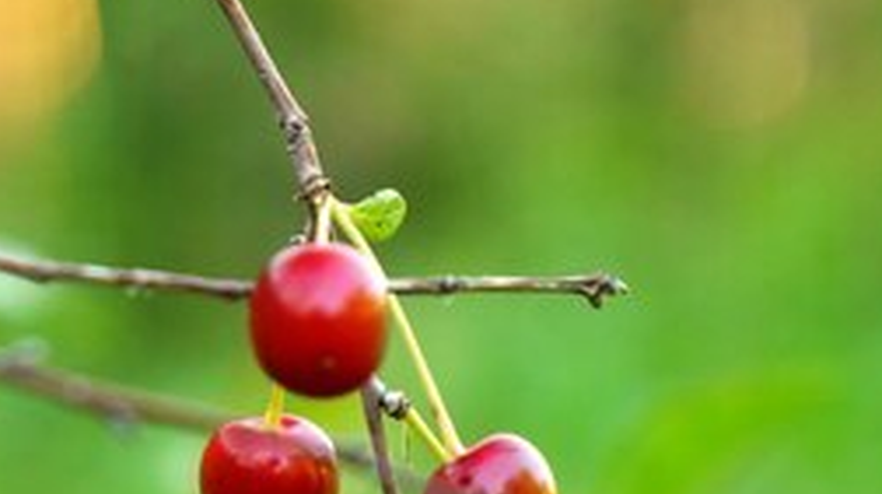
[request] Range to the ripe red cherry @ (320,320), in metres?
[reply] About 0.460 m
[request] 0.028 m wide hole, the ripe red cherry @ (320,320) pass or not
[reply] Yep
